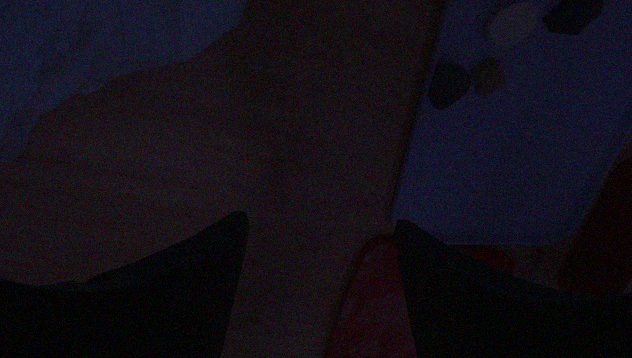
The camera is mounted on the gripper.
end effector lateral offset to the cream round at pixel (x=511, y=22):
137 mm right
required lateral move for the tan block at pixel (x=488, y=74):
right
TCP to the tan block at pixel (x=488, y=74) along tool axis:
142 mm
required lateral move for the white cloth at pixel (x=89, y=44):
left
